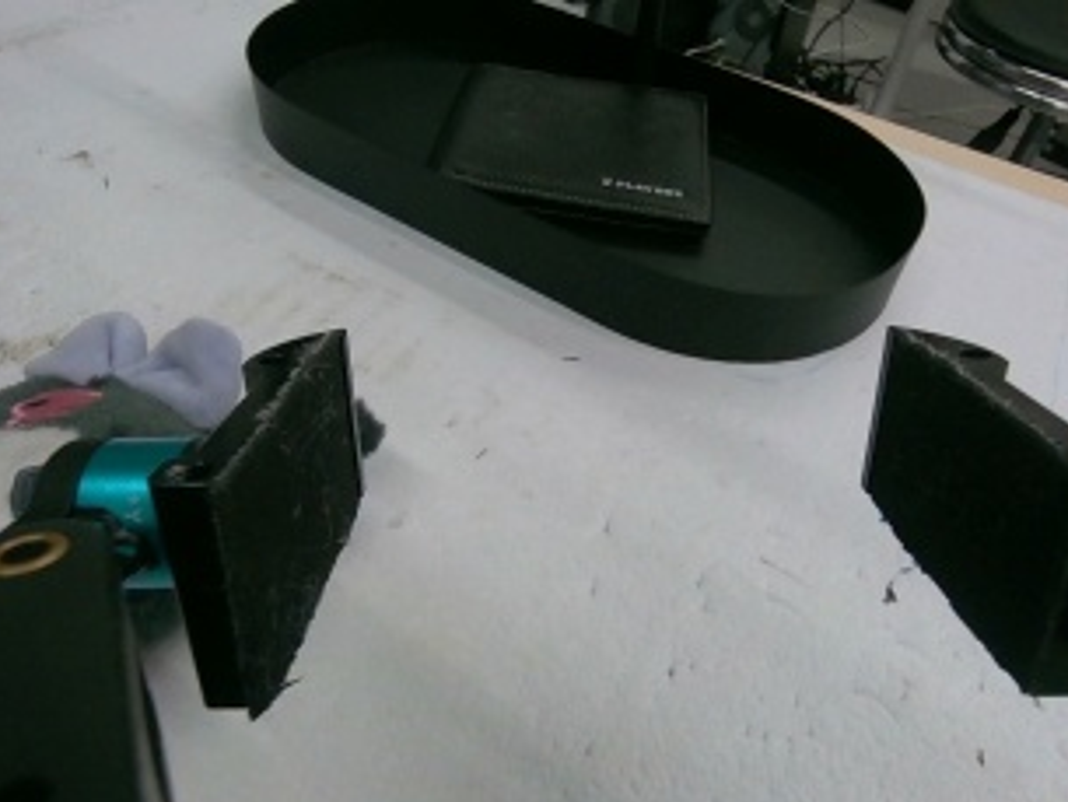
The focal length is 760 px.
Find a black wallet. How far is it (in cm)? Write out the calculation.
Location: (586, 148)
Opposite edges: (446, 128), (709, 166)
Size in the image = sqrt((709 - 446)^2 + (166 - 128)^2) = 266 px
Actual size: about 11.0 cm
Depth = focal length * actual size / size in the image = 760 * 11.0 / 266 = 31.4 cm
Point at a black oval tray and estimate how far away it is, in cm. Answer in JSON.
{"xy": [845, 215], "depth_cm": 32.1}
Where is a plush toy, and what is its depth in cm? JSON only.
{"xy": [103, 390], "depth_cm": 16.0}
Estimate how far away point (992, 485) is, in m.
0.085
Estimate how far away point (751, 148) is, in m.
0.348
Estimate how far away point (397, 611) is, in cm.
18.6
